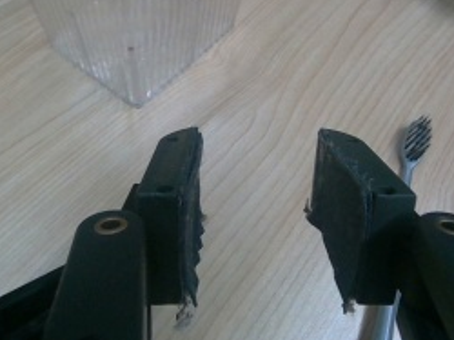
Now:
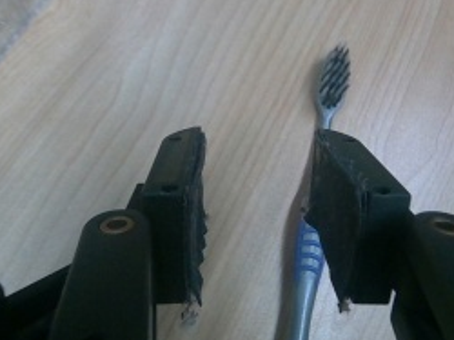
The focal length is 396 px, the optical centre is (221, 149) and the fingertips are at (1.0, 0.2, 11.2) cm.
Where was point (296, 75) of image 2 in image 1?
[385, 135]
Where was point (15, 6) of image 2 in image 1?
[181, 51]
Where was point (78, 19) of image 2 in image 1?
[227, 68]
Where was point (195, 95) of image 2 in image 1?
[309, 135]
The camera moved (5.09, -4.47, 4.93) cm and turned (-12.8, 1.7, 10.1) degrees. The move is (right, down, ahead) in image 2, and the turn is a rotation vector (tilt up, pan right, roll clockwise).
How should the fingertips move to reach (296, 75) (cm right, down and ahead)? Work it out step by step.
In image 1: (385, 135)
Lens distortion: small
Corrected for the turn = (385, 135) rotated by (12.8, -1.7, -10.1) degrees = (365, 16)
Shift in x = 365 - 296 = 69 px
Pixels from centre = 365 - 221 = 144 px
Depth = (focal length · move right - pixels from centre · move ahead) / shift = (396 · 5.09 - 144 · 4.93) / 69 = (2015.64 - 709.92) / 69 = 1305.72 / 69 = 18.9 cm
Right of the camera = (x - centre x) · depth / focal length = (296 - 221) · 18.9 / 396 = 3.6 cm
Down from the camera = (y - centre y) · depth / focal length = (75 - 149) · 18.9 / 396 = -3.5 cm
Offset = (right, down, depth) - fingertips = (3.6, -3.5, 18.9) - (1.0, 0.2, 11.2) = (2.6, -3.7, 7.7) cm
Would closing now pinch that exact spot? no
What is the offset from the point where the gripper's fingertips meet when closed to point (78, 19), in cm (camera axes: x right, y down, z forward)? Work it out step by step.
In image 1: (227, 68)
Lens distortion: small
Corrected for the turn = (227, 68) rotated by (12.8, -1.7, -10.1) degrees = (192, -29)
Shift in x = 192 - 78 = 114 px
Pixels from centre = 192 - 221 = -29 px
Depth = (focal length · move right - pixels from centre · move ahead) / shift = (396 · 5.09 - (-29) · 4.93) / 114 = (2015.64 - (-142.97)) / 114 = 2158.61 / 114 = 18.9 cm
Right of the camera = (x - centre x) · depth / focal length = (78 - 221) · 18.9 / 396 = -6.8 cm
Down from the camera = (y - centre y) · depth / focal length = (19 - 149) · 18.9 / 396 = -6.2 cm
Offset = (right, down, depth) - fingertips = (-6.8, -6.2, 18.9) - (1.0, 0.2, 11.2) = (-7.8, -6.4, 7.7) cm
Would closing now pinch that exact spot? no
